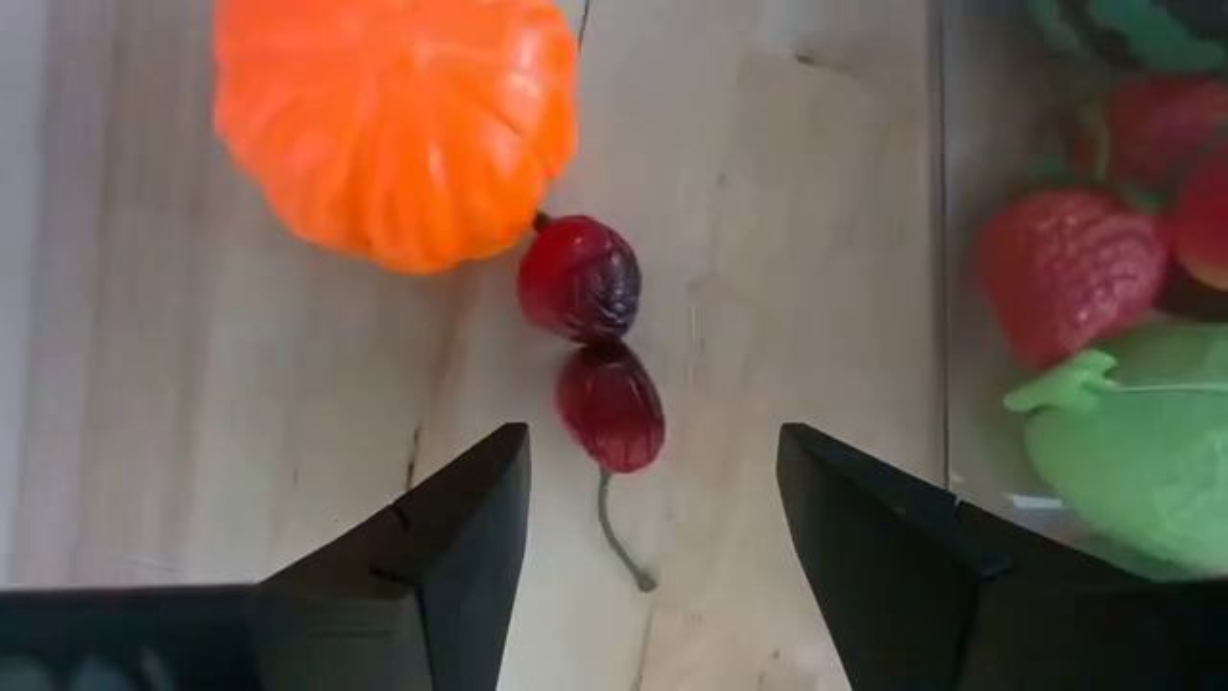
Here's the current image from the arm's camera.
depth check: the small dark-red cherry near <578, 281> vs the orange toy pumpkin, which is farther -> The small dark-red cherry.
How far from the camera would you say the green fruit near <1127, 409> is? -> Around 11.3 cm.
For a 3.8 cm opening, is the small dark-red cherry near <578, 281> narrow enough? -> Yes.
